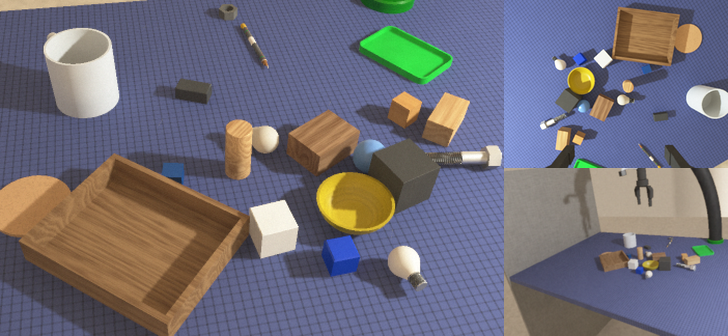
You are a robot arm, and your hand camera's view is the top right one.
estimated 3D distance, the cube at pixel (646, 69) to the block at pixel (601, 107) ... 180 mm
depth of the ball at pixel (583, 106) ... 428 mm
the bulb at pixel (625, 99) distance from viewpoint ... 430 mm
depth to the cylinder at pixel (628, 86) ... 388 mm
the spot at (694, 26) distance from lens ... 425 mm
